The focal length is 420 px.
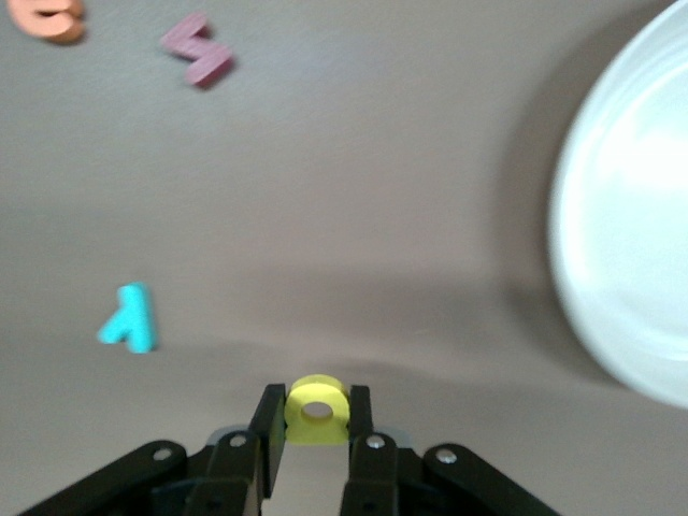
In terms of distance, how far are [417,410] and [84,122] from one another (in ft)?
0.721

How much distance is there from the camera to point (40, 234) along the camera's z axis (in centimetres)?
20.2

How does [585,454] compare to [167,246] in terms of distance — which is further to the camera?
[585,454]

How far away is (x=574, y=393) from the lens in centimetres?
22.3

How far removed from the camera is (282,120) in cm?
19.6

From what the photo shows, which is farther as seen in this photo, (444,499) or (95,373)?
(95,373)

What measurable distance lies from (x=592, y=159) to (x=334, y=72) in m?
0.125

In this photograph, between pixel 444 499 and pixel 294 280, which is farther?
pixel 294 280

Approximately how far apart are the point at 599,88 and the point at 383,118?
0.299 ft

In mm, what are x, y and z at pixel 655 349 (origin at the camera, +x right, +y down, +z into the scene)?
(156, 46, 209)

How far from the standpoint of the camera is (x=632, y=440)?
22.9cm

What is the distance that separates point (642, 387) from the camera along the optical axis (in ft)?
0.657

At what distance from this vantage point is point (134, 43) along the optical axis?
188 millimetres

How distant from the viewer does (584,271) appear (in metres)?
0.200

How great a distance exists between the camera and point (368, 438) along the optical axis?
119 millimetres

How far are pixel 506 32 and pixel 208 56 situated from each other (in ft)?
0.447

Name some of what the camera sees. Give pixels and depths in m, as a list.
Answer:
- yellow letter (315, 411): 0.175 m

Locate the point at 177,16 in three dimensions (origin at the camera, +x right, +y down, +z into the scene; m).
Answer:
(-0.077, -0.110, 0.187)
